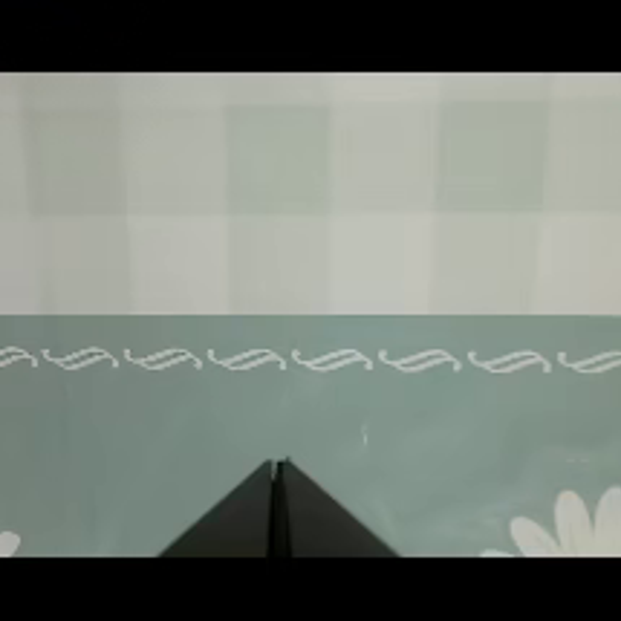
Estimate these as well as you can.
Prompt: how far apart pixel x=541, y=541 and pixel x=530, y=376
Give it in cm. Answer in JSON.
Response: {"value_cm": 7.8}

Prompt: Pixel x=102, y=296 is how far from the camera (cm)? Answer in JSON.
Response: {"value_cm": 27.8}

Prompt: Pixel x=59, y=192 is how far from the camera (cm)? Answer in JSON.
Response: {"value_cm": 27.0}

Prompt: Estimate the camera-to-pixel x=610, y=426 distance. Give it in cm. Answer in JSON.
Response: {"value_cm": 28.7}

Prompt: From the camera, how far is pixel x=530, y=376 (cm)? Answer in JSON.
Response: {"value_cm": 28.3}

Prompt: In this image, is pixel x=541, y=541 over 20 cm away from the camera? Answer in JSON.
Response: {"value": true}

